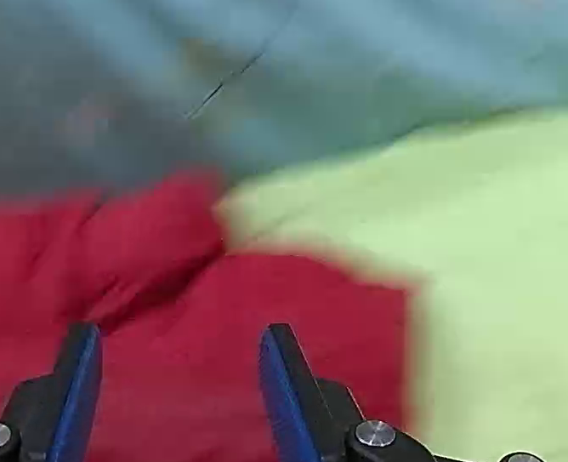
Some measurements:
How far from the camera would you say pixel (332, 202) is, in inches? Close to 16.2 in.
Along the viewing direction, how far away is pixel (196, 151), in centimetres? That's 42.7 cm.
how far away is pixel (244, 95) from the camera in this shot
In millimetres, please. It's 411 mm away.
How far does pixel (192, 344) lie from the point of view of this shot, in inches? The depth is 11.2 in.
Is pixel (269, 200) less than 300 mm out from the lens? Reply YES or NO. NO
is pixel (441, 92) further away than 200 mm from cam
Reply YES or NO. YES
